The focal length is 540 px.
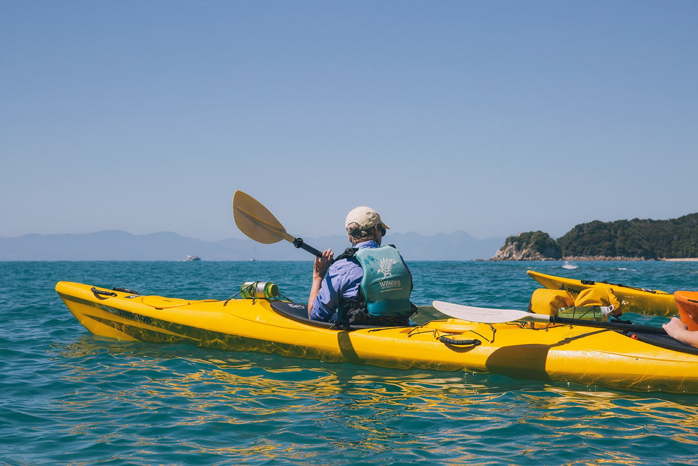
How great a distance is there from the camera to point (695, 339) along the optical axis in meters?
4.14

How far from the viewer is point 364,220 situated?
5016 millimetres

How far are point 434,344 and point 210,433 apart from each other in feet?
7.20

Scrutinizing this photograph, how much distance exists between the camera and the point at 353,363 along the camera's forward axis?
200 inches

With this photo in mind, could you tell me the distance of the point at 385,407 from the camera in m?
3.88

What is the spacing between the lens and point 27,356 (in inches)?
228

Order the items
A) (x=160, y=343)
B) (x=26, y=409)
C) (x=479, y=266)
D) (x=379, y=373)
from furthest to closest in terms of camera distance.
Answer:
(x=479, y=266) → (x=160, y=343) → (x=379, y=373) → (x=26, y=409)

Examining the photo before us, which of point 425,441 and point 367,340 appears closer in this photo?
point 425,441

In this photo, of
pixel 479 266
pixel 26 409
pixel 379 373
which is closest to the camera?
pixel 26 409

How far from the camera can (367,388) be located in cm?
438

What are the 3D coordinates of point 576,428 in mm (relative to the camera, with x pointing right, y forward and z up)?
(1428, 3379, -1227)

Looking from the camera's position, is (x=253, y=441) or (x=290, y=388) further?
(x=290, y=388)

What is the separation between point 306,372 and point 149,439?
1.86 m

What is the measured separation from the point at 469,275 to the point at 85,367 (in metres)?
22.2

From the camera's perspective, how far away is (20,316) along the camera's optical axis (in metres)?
8.91

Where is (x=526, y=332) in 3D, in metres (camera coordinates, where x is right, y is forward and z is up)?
(1.59, 4.83, -0.90)

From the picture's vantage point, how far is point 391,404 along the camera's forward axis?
393 centimetres

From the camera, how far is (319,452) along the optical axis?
10.1 ft

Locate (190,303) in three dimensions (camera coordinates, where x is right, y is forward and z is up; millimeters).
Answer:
(-1882, 6387, -836)

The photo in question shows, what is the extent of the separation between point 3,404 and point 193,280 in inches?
756

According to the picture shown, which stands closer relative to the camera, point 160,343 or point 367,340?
point 367,340

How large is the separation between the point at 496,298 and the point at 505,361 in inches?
285

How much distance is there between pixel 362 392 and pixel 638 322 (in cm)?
548
